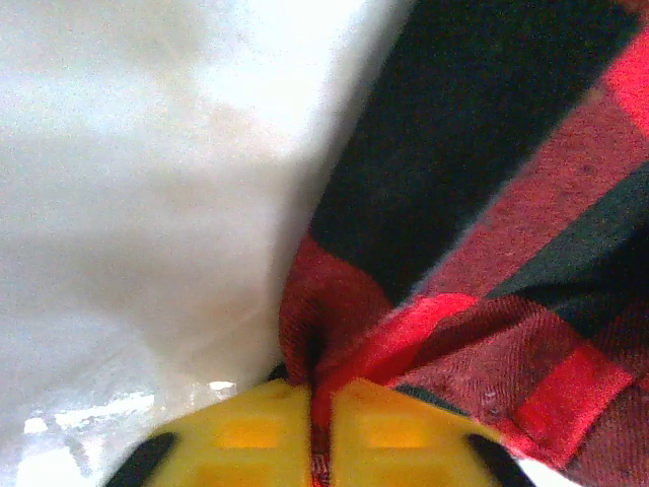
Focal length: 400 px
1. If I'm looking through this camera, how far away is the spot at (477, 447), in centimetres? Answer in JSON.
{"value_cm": 6.0}
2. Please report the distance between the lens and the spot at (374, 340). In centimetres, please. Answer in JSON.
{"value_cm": 6.9}
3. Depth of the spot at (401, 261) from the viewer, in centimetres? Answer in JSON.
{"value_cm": 6.1}
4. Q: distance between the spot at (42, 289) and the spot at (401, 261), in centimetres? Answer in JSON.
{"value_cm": 5.0}
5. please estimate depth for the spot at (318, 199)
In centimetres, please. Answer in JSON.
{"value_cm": 6.1}
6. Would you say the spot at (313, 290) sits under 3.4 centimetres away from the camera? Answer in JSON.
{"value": false}
